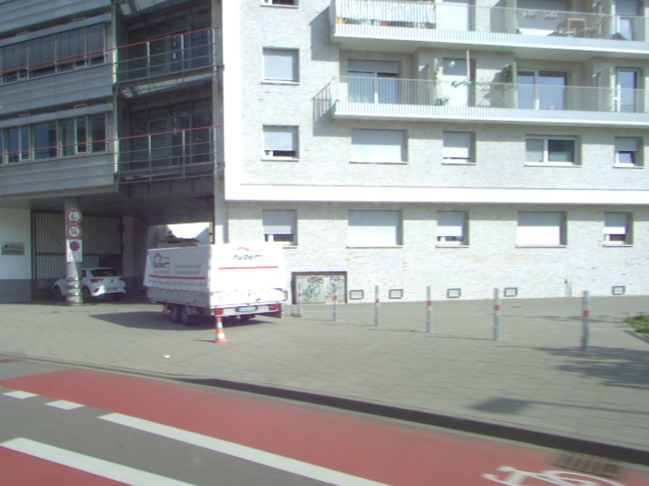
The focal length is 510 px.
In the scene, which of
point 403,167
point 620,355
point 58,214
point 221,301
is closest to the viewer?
point 620,355

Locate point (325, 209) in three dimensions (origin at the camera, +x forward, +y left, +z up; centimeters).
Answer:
(2005, 1, 125)

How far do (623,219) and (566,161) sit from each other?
372 cm

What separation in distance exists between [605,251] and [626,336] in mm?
12768

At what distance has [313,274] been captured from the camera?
20.1m

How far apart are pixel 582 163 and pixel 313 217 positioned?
1134 cm

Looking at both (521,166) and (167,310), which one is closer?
(167,310)

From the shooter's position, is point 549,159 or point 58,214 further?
point 58,214

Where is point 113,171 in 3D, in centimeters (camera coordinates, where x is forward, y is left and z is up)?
(1883, 801, 261)

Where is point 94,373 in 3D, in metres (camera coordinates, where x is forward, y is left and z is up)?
(7.62, 3.65, -1.99)

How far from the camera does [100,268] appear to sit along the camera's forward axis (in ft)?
70.8

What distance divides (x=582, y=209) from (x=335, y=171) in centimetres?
1086

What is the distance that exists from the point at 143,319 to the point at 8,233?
12832 millimetres

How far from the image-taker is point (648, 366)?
7536mm

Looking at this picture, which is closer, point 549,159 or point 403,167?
point 403,167

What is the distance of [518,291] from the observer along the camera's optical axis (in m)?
21.8

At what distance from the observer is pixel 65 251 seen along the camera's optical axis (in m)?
24.6

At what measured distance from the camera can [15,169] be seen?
799 inches

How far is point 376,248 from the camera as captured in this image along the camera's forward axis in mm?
20497

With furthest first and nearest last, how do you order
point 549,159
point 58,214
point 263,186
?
1. point 58,214
2. point 549,159
3. point 263,186

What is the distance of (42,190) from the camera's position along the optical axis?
19968 millimetres

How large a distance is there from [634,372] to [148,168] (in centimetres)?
1843

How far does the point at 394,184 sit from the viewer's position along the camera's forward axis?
66.3 feet
